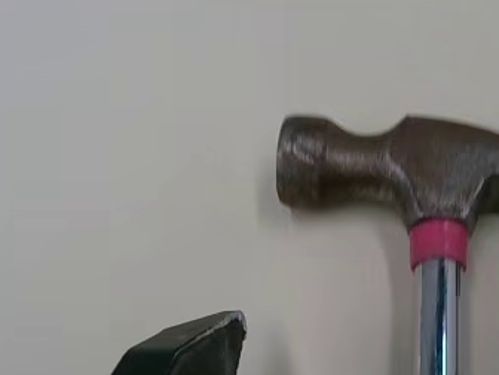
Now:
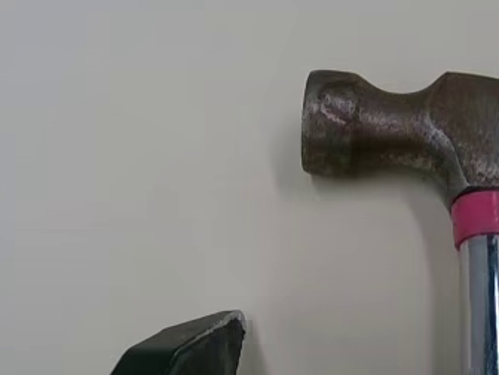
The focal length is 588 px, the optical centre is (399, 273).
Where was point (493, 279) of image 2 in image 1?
[443, 298]
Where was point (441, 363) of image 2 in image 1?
[397, 374]
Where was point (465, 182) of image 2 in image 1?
[419, 212]
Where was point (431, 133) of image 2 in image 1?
[390, 169]
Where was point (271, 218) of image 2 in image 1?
[252, 243]
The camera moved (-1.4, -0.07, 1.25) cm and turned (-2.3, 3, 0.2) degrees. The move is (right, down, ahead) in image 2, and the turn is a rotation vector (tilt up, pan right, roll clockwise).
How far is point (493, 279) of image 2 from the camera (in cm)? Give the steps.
Same point in image 1: (443, 298)
Lens distortion: small
Corrected for the turn = (443, 298) rotated by (2.3, -3, -0.2) degrees = (412, 274)
Shift in x = 412 − 493 = -81 px
Pixels from centre = 412 − 399 = 13 px
Depth = (focal length × move right − pixels from centre × move ahead) / shift = (588 × (-1.4) − 13 × 1.25) / (-81) = (-823.2 − 16.25) / (-81) = -839.45 / (-81) = 10.4 cm
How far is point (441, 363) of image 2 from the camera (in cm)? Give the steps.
Same point in image 1: (397, 374)
Lens distortion: small
Corrected for the turn = (397, 374) rotated by (2.3, -3, -0.2) degrees = (367, 350)
Shift in x = 367 − 441 = -74 px
Pixels from centre = 367 − 399 = -32 px
Depth = (focal length × move right − pixels from centre × move ahead) / shift = (588 × (-1.4) − (-32) × 1.25) / (-74) = (-823.2 − (-40)) / (-74) = -783.2 / (-74) = 10.6 cm
